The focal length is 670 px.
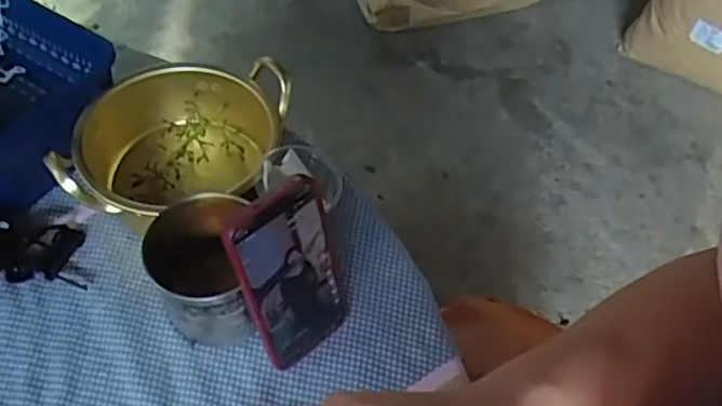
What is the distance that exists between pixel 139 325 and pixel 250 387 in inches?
4.29

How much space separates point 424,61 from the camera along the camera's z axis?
1.955 metres

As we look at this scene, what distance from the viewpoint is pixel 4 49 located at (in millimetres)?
726

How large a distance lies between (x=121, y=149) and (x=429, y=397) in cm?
48.0

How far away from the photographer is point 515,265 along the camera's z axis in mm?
1521

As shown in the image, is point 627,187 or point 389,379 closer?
point 389,379

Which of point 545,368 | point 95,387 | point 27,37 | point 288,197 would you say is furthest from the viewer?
point 27,37

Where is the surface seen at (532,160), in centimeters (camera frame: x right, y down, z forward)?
(44.8, -11.2, 174.2)

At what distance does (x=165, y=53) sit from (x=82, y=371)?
1660 millimetres

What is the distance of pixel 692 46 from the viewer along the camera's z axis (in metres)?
1.845

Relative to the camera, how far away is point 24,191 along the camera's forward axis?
61.9 cm

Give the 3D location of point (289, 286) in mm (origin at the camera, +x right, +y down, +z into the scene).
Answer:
(-54, 63, 498)

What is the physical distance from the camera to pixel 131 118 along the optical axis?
0.629 meters

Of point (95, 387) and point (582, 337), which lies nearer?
point (582, 337)

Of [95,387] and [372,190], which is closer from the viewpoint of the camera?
[95,387]

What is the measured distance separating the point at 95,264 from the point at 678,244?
4.661 ft

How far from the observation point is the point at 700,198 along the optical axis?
173.2cm

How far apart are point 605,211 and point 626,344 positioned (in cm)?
147.2

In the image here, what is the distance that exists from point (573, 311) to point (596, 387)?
1277mm

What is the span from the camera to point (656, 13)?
6.019ft

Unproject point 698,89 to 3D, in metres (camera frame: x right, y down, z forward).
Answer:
(0.976, -0.329, 1.924)

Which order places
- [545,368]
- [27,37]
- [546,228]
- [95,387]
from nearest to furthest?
[545,368]
[95,387]
[27,37]
[546,228]

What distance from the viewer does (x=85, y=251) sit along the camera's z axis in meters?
0.590
